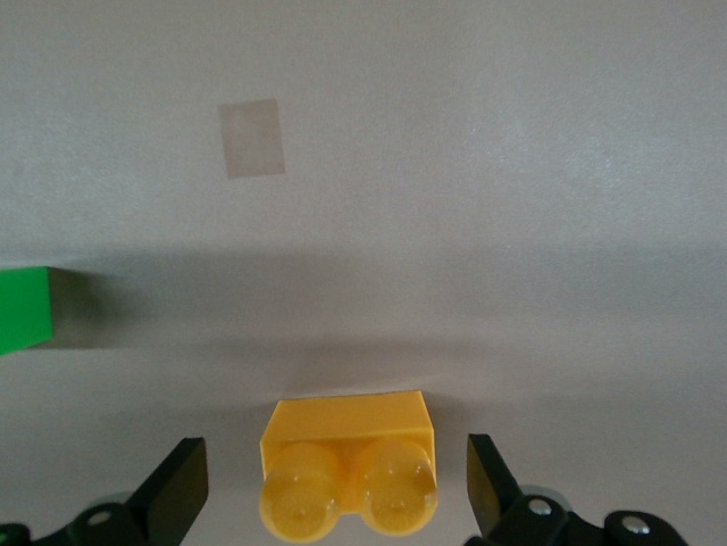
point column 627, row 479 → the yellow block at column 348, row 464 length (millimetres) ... 133
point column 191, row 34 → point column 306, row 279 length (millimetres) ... 106
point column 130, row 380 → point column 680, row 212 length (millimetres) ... 245
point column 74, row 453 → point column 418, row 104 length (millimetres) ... 208
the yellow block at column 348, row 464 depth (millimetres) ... 157
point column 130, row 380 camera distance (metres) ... 0.187
